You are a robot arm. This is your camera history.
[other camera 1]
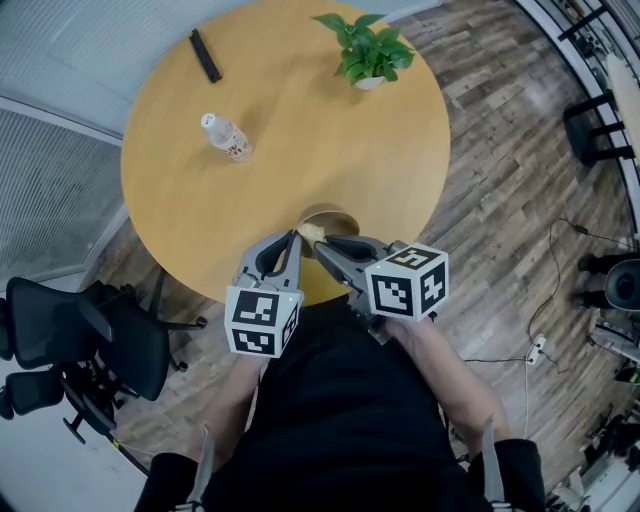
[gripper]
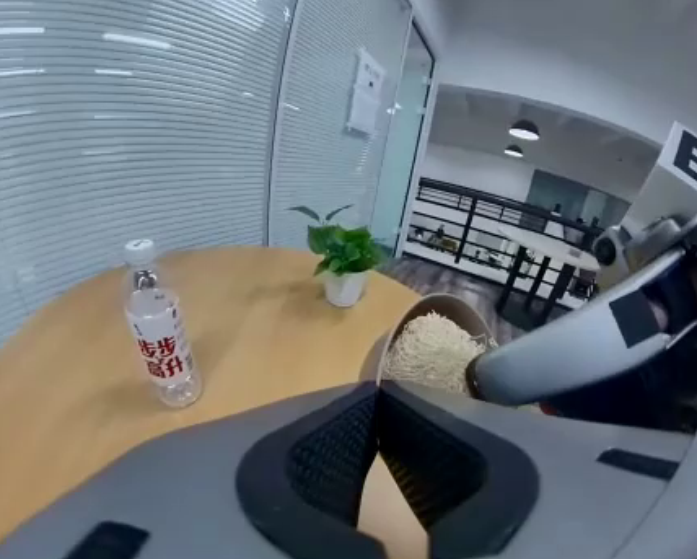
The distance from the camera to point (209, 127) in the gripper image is 0.7m.
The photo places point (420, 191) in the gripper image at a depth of 3.0m.
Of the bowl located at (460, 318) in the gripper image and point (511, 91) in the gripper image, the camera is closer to the bowl located at (460, 318) in the gripper image.
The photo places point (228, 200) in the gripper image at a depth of 0.9m.
